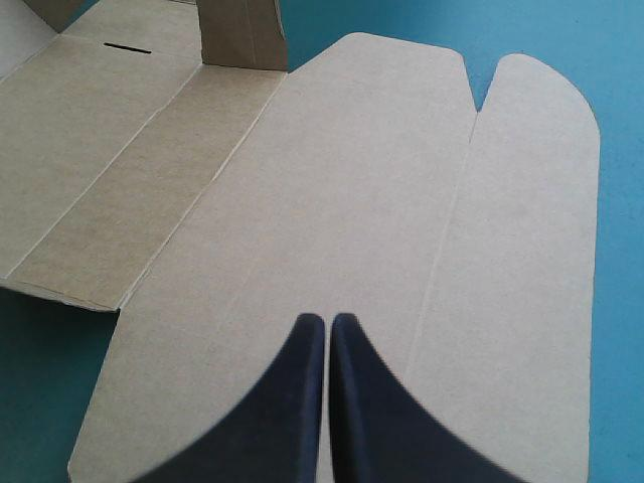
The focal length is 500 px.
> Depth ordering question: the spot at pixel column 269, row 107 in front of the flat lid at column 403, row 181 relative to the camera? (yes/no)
No.
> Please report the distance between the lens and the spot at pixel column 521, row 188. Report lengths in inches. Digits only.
15.3
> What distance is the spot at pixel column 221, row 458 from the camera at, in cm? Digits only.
6.3
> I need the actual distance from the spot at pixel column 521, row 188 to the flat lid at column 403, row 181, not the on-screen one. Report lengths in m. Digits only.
0.091
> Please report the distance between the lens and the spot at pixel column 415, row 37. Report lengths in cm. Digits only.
52.7
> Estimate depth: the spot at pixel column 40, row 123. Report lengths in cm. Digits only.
45.2
